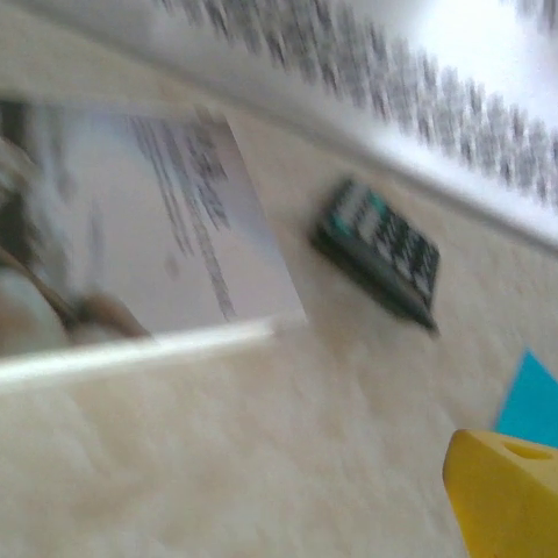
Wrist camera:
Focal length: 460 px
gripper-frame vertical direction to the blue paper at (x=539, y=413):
down
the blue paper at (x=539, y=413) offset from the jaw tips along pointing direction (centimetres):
25.1
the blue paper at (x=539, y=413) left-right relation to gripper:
right
